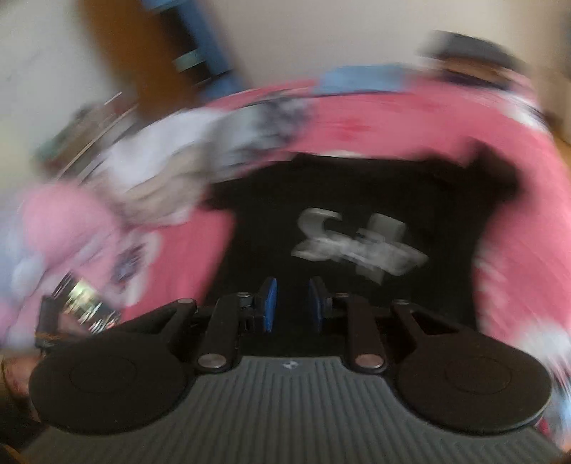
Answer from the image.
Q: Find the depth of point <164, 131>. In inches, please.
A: 23.8 in from the camera.
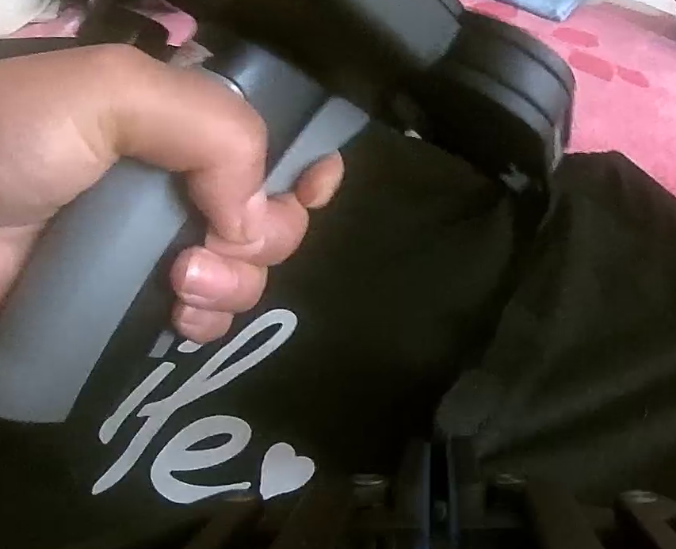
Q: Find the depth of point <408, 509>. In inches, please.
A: 3.4 in from the camera.
